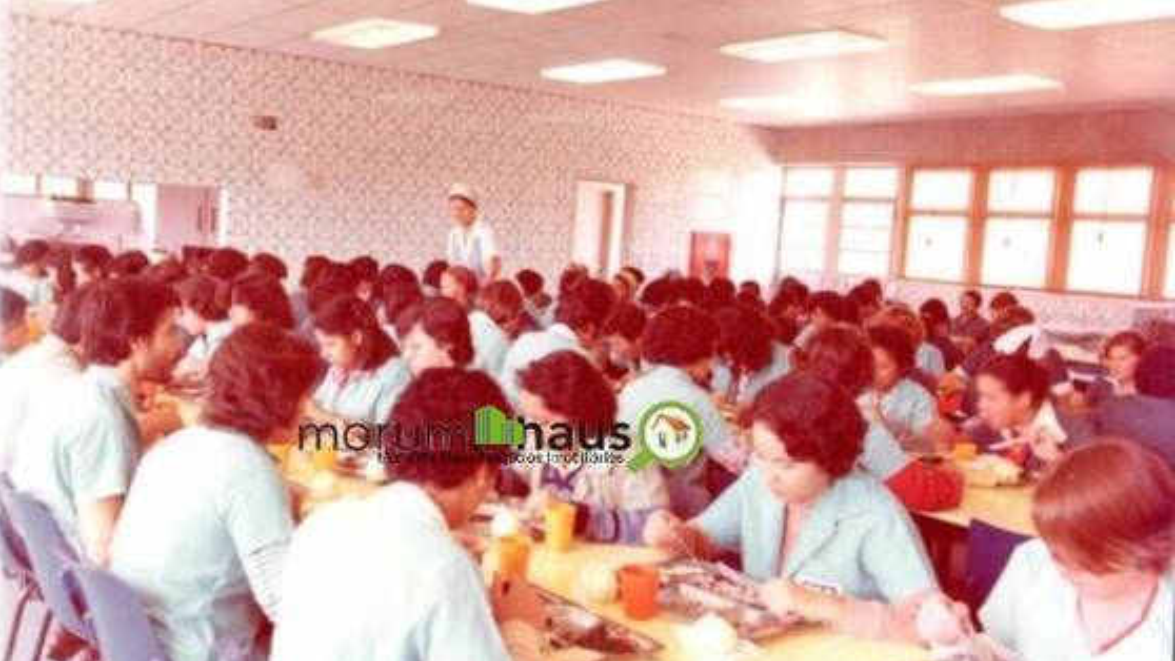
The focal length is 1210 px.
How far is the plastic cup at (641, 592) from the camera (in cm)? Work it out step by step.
Edge pixels: (638, 564), (638, 621)
Real size: about 9.2 cm
Apparent size = 621 - 564 = 57 px
Depth = focal length * real size / apparent size = 1210 * 9.2 / 57 = 195.3 cm
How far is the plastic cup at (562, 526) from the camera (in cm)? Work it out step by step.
Edge pixels: (560, 501), (560, 551)
Real size: about 9.7 cm
Apparent size = 551 - 501 = 50 px
Depth = focal length * real size / apparent size = 1210 * 9.7 / 50 = 234.7 cm
